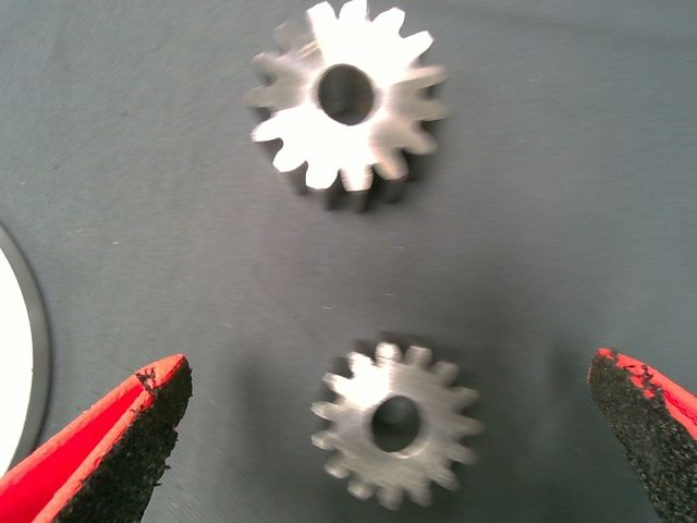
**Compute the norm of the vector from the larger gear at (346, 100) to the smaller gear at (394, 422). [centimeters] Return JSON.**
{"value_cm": 9.1}

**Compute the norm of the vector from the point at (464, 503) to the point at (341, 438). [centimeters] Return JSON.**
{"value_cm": 4.9}

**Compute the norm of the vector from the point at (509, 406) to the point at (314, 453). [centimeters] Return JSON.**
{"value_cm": 5.9}

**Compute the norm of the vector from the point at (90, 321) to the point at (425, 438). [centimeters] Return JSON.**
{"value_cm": 10.1}

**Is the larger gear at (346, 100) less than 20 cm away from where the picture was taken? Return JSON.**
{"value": true}

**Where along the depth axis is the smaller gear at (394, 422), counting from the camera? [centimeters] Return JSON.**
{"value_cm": 11.9}

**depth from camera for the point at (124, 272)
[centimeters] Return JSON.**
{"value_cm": 12.4}

